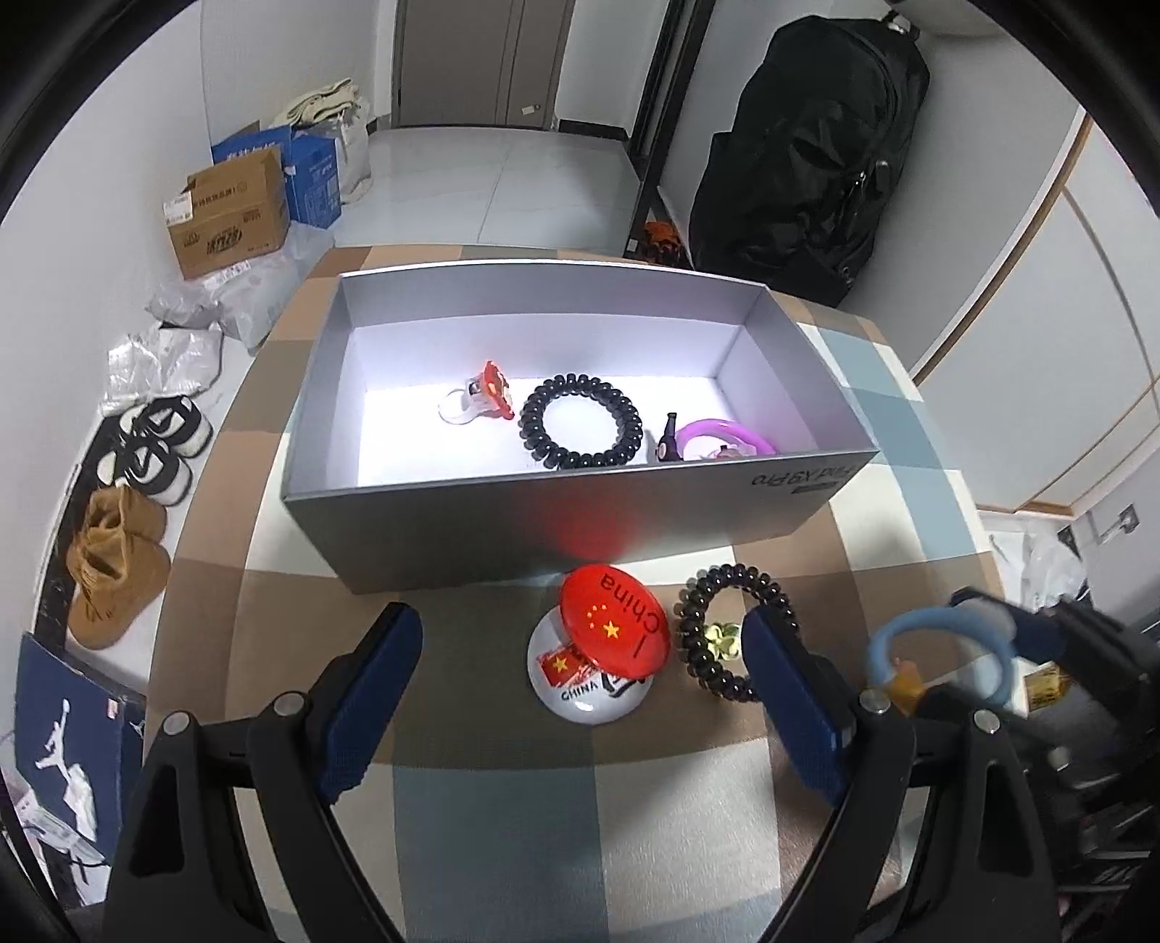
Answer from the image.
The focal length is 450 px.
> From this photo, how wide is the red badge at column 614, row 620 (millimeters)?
42 millimeters
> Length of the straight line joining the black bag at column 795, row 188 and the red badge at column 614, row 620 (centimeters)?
46.8 centimeters
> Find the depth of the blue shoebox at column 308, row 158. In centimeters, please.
71.8 centimeters
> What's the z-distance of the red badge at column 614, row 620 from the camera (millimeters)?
134 millimeters
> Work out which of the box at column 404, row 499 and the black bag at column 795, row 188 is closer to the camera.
the box
